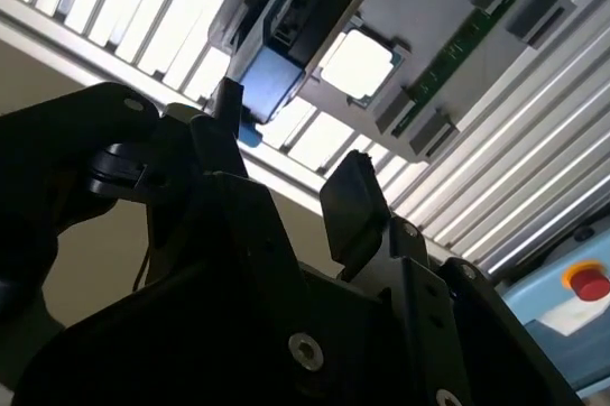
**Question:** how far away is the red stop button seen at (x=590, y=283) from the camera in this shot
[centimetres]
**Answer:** 38.0cm.

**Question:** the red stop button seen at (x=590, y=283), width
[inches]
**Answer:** 1.1in.

